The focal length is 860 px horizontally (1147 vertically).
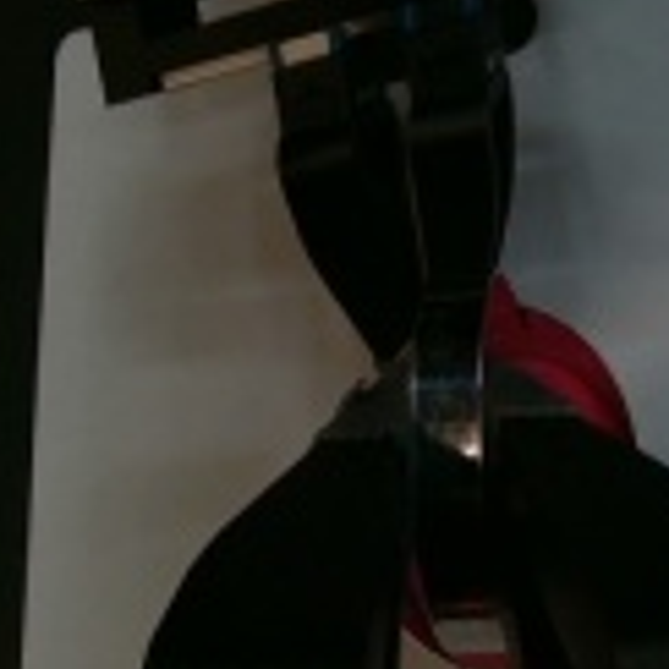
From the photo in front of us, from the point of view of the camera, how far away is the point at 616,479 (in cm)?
9.5

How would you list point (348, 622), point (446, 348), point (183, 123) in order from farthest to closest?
point (183, 123)
point (446, 348)
point (348, 622)

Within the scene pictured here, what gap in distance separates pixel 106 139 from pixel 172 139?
0.092 ft

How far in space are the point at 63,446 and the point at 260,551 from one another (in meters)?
0.23

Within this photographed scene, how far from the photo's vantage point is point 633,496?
9.1 cm

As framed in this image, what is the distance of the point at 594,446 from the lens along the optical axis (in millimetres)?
104

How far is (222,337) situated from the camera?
0.969 feet

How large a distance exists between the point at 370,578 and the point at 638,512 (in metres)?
0.03

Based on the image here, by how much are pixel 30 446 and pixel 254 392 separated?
82 millimetres

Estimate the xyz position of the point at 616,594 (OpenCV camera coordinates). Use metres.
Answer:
(0.025, 0.018, 0.076)

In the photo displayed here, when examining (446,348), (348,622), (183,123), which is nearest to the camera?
(348,622)

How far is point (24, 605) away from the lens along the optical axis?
0.937ft

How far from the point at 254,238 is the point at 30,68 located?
0.13 meters

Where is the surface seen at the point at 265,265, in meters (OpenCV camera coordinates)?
(-0.023, -0.018, 0.299)

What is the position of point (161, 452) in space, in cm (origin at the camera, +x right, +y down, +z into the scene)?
(-5.7, 2.9, 28.8)

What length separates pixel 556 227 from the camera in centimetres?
27.4

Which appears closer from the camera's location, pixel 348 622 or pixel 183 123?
pixel 348 622

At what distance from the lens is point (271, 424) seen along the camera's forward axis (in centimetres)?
28.1

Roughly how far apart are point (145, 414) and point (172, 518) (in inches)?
1.20

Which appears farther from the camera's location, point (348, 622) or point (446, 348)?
point (446, 348)

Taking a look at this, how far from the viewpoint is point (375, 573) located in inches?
3.30

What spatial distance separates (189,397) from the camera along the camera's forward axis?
0.29 metres
